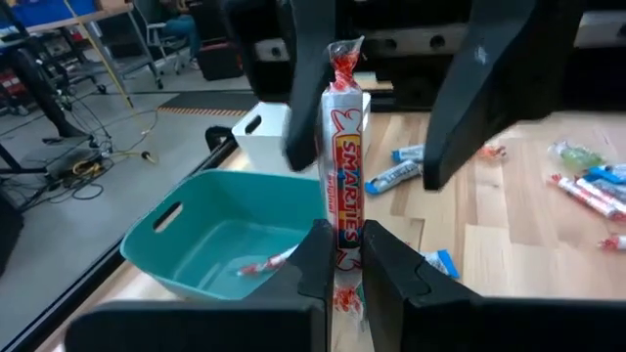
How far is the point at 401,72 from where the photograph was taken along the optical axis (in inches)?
5.89

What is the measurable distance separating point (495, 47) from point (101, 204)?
2540 mm

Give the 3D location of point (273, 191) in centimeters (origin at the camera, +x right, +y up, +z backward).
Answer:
(-5.0, -1.5, -37.4)

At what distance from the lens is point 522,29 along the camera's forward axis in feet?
0.299

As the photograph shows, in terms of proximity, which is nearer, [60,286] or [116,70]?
[60,286]

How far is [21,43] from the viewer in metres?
2.335

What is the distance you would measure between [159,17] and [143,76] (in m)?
0.864

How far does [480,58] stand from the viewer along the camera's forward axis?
0.292ft

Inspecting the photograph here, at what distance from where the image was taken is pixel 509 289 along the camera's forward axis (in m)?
0.286

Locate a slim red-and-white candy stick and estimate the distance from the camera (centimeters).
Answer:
[344,191], 9.6 centimeters

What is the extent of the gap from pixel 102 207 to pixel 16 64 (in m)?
1.528

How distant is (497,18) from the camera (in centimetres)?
9.4

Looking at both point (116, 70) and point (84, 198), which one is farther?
point (116, 70)

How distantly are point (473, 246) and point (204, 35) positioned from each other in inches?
166.57

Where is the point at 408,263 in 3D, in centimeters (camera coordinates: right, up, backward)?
(2.2, -2.0, -7.3)

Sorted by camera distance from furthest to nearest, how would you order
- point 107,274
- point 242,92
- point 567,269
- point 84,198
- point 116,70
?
point 116,70, point 242,92, point 84,198, point 107,274, point 567,269

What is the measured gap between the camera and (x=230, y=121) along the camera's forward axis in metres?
2.835

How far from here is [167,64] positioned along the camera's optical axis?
4306mm
